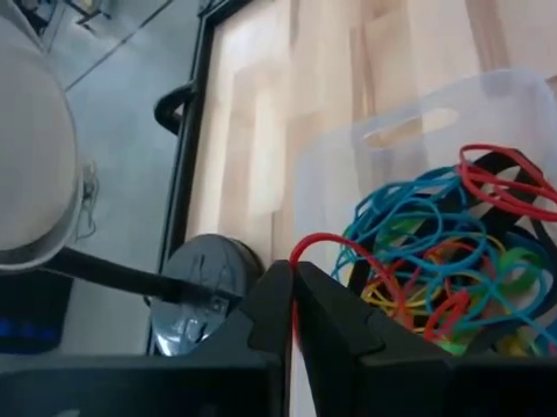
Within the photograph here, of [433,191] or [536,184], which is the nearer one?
[536,184]

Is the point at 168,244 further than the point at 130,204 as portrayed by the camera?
No

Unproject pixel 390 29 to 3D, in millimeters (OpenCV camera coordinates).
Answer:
(101, -162, 346)

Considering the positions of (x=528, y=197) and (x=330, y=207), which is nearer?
(x=528, y=197)

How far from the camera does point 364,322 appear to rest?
6.9cm

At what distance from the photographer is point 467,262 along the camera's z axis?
0.636 feet

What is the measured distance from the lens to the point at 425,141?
288mm

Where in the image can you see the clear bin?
(410, 116)

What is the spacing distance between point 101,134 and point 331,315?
129.18 inches

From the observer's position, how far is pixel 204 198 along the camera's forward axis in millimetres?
432

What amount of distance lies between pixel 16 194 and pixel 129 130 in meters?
2.763

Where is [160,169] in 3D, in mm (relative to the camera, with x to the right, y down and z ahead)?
(-710, -233, 2227)

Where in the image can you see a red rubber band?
[323,238]

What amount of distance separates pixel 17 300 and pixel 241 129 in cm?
235.5

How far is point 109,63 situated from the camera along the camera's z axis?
3371mm

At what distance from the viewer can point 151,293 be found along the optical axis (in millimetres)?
338

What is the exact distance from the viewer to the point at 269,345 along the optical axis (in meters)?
0.060

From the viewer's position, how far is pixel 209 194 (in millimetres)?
431

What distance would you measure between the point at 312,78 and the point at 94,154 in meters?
2.946
